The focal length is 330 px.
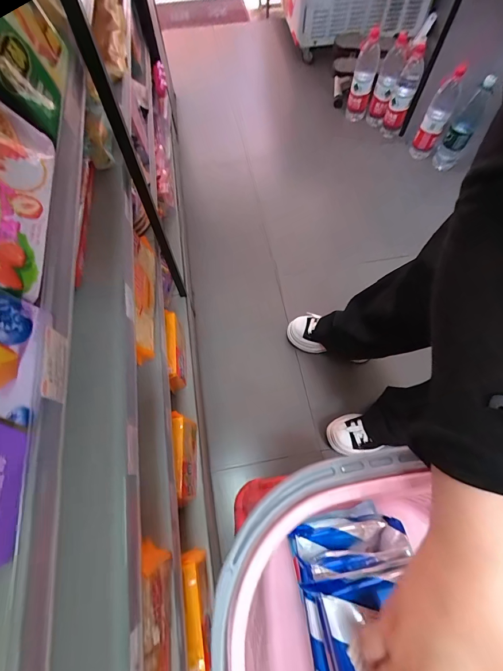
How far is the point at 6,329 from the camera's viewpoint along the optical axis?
222mm

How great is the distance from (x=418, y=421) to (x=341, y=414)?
2.647ft

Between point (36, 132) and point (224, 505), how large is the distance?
84.1cm

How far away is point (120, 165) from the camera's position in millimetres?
588

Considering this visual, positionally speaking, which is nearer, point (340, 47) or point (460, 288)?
point (460, 288)

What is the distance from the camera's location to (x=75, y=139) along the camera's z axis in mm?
357

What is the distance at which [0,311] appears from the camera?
0.22 m

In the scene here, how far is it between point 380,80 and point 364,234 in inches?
33.04

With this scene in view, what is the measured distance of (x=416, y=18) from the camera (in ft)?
5.01

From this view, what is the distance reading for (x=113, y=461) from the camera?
555 millimetres

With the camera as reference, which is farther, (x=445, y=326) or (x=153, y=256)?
(x=153, y=256)

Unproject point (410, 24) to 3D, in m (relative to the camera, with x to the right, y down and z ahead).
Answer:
(0.749, -1.468, 1.544)

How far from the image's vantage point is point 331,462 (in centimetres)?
25.1

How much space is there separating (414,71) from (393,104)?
4.80 inches

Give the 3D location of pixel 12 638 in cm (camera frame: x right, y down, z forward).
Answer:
(-13.9, 17.6, 19.0)

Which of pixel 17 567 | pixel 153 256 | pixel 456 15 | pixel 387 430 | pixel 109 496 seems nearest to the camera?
pixel 17 567

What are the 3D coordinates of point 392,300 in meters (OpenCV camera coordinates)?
(0.311, -0.078, 0.722)

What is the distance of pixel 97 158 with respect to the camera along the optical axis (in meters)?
0.57

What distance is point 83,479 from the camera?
1.730 feet

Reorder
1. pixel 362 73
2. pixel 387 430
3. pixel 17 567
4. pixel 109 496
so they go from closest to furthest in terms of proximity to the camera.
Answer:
pixel 17 567 < pixel 109 496 < pixel 387 430 < pixel 362 73

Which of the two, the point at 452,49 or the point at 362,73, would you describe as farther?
the point at 362,73

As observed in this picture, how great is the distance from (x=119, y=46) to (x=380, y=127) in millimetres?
1250

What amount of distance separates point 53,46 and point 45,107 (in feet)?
0.33
